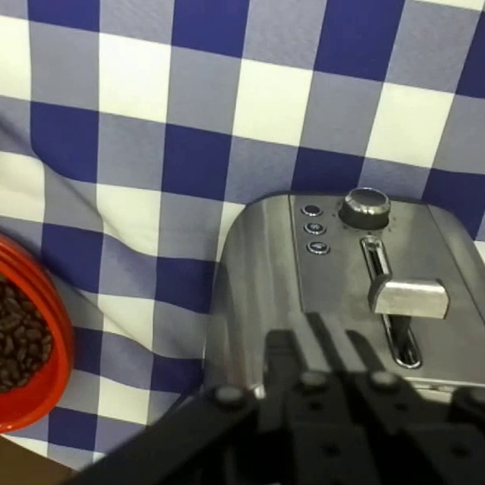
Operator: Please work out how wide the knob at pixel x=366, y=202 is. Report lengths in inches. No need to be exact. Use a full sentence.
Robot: The real-world width of the knob at pixel x=366, y=202 is close to 1 inch.
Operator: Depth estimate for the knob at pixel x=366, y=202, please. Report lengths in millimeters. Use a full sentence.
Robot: Looking through the camera, the knob at pixel x=366, y=202 is about 317 millimeters away.
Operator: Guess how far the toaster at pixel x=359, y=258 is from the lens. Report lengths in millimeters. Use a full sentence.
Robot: From the viewpoint of this photo, the toaster at pixel x=359, y=258 is 298 millimeters away.
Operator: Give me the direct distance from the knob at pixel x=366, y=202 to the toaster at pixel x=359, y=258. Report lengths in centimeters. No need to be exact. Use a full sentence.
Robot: Between the knob at pixel x=366, y=202 and the toaster at pixel x=359, y=258, the distance is 4 centimeters.
